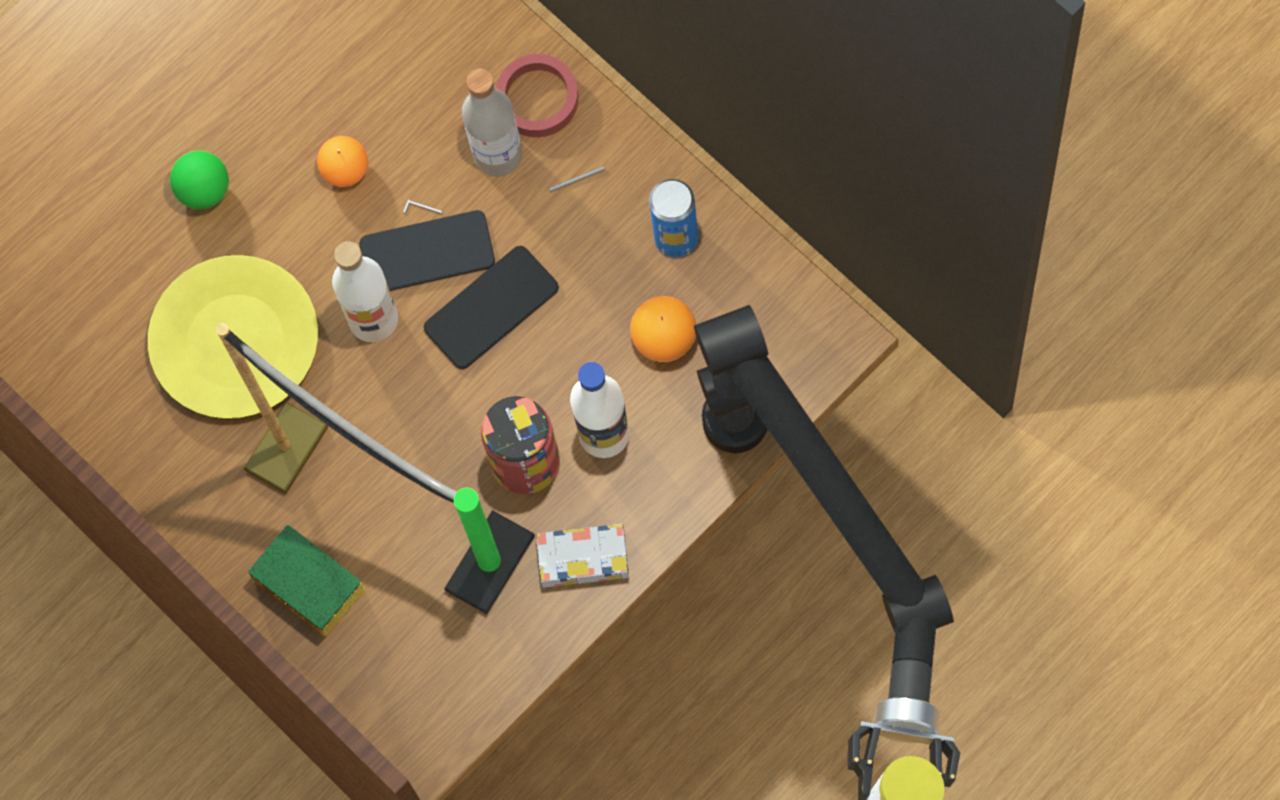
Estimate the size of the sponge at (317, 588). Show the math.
Physical span ≈ 12.0 cm
Edges: (266, 549), (346, 611)
Apparent span = √((346 - 266)² + (611 - 549)²) = 101 px
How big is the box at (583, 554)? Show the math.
Physical span ≈ 10.0 cm
Edges: (539, 560), (625, 550)
Apparent span = √((625 - 539)² + (560 - 550)²) = 87 px
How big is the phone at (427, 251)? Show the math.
Physical span ≈ 13.8 cm
Edges: (377, 263), (489, 237)
Apparent span = √((489 - 377)² + (263 - 237)²) = 115 px
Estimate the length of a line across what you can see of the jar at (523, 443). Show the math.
Physical span ≈ 8.0 cm
Edges: (487, 456), (553, 434)
Apparent span = √((553 - 487)² + (456 - 434)²) = 70 px
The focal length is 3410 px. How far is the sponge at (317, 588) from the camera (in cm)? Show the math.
Distance from the camera = focal length · physical span / apparent span = 3410 · 12.0 / 101 = 405.1 cm
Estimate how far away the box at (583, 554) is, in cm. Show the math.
Distance from the camera = focal length · physical span / apparent span = 3410 · 10.0 / 87 = 392.0 cm
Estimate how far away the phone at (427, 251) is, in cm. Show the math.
Distance from the camera = focal length · physical span / apparent span = 3410 · 13.8 / 115 = 409.2 cm
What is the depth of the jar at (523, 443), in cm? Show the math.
Distance from the camera = focal length · physical span / apparent span = 3410 · 8.0 / 70 = 389.7 cm
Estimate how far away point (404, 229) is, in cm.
410.4
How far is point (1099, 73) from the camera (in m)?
5.048
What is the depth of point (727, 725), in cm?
478.9
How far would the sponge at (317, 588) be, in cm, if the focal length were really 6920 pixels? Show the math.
Distance from the camera = focal length · physical span / apparent span = 6920 · 12.0 / 101 = 822.2 cm
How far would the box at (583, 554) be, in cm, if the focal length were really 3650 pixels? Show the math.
Distance from the camera = focal length · physical span / apparent span = 3650 · 10.0 / 87 = 419.5 cm
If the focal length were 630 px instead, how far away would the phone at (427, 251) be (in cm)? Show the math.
Distance from the camera = focal length · physical span / apparent span = 630 · 13.8 / 115 = 75.6 cm
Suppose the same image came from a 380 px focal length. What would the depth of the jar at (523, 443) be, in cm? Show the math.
Distance from the camera = focal length · physical span / apparent span = 380 · 8.0 / 70 = 43.4 cm
